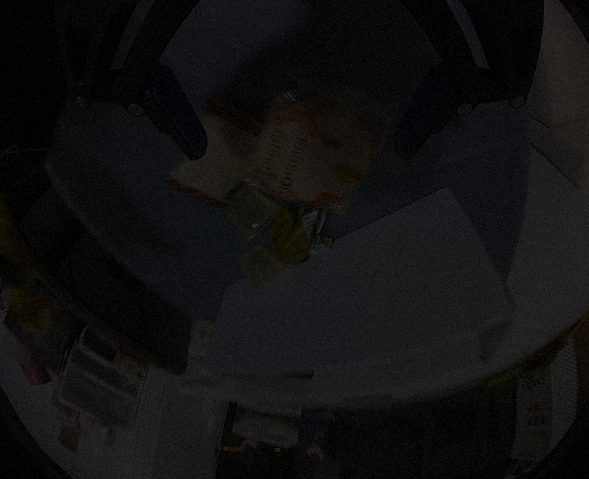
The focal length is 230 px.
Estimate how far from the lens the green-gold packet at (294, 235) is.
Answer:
Somewhere near 16.8cm.
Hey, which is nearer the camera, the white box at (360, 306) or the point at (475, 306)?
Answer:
That would be the point at (475, 306).
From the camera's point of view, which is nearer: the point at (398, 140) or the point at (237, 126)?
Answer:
That's the point at (398, 140).
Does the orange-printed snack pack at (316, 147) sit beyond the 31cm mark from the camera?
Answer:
no
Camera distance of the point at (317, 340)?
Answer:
I'd estimate 14.3cm.
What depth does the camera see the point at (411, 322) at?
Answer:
It's roughly 11.0cm from the lens.
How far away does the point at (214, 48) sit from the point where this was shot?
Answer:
Depth: 10.9cm.
